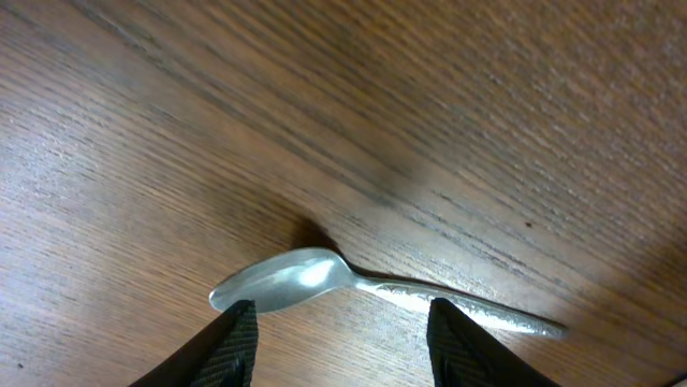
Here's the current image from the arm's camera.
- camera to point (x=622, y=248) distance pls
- 117 mm
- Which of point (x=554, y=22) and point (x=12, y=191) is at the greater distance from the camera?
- point (x=12, y=191)
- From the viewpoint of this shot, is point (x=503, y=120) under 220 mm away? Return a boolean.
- true
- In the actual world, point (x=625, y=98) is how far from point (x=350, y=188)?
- 79 mm
